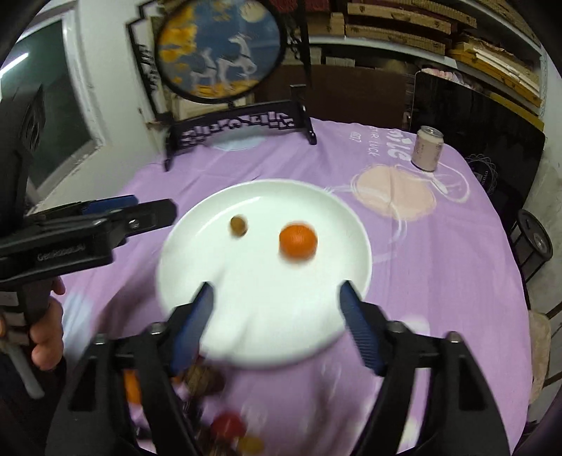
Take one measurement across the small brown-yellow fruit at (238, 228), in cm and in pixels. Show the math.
Physical size ≈ 3.0 cm
Opposite edges: (237, 215), (240, 237)
Size in pixels = sqrt((240 - 237)^2 + (237 - 215)^2) = 22 px
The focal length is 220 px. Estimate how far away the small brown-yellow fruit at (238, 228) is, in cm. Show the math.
Distance = focal length * physical size / size in pixels = 220 * 3.0 / 22 = 30.0 cm
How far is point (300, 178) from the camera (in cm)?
38.8
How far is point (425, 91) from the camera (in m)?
0.682
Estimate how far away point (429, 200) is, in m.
0.314
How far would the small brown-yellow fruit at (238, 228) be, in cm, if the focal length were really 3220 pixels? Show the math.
Distance = focal length * physical size / size in pixels = 3220 * 3.0 / 22 = 439.1 cm
